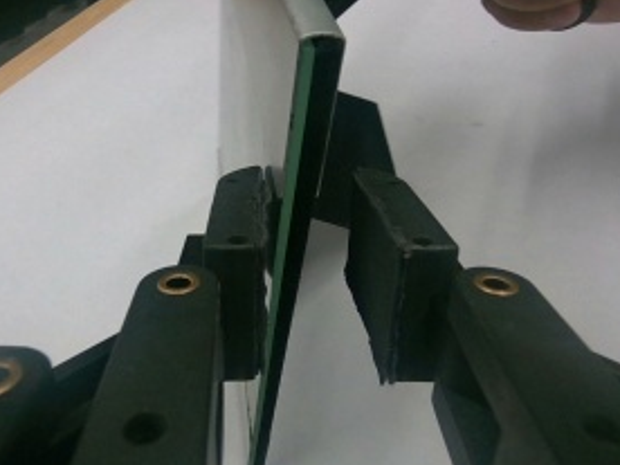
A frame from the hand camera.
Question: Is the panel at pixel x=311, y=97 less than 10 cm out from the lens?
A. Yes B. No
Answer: A

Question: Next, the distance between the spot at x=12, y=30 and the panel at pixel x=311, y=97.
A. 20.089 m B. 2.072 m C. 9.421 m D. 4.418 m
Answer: B

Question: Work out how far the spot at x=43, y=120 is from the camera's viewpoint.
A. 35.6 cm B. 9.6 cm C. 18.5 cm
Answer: A

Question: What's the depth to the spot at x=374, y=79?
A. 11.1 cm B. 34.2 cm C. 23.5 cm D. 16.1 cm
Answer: B

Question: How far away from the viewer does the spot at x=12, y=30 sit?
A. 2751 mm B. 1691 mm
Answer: B

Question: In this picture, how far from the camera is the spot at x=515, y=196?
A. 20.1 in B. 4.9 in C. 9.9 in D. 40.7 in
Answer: C

